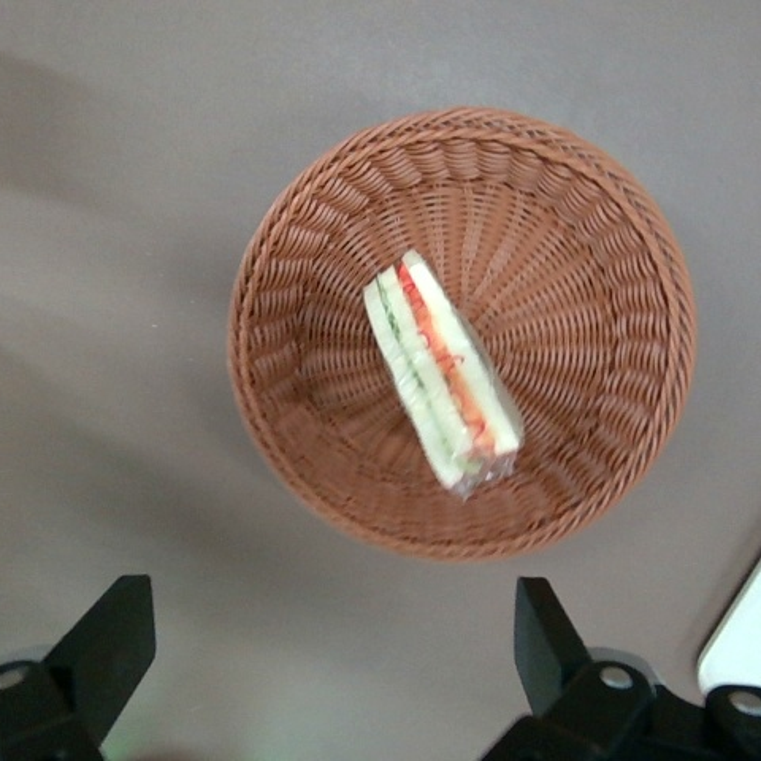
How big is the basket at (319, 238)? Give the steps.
True span ~ 29.1 cm
Edges: (301, 495), (625, 171)
Span in pixels = sqrt((625 - 301)**2 + (495 - 171)**2) = 458 px
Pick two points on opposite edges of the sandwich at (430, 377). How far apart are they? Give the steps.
True span ~ 5.4 cm
Edges: (400, 395), (480, 350)
Span in pixels = sqrt((480 - 400)**2 + (395 - 350)**2) = 92 px
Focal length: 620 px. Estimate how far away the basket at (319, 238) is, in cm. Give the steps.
Depth = focal length * true span / span in pixels = 620 * 29.1 / 458 = 39.4 cm
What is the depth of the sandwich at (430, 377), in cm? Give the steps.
Depth = focal length * true span / span in pixels = 620 * 5.4 / 92 = 36.4 cm
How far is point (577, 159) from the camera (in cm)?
34.8
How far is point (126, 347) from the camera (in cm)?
46.6
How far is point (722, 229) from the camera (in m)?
0.406
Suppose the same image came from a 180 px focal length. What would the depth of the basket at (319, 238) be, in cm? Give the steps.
Depth = focal length * true span / span in pixels = 180 * 29.1 / 458 = 11.4 cm
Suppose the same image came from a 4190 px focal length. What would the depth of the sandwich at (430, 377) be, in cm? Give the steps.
Depth = focal length * true span / span in pixels = 4190 * 5.4 / 92 = 245.9 cm
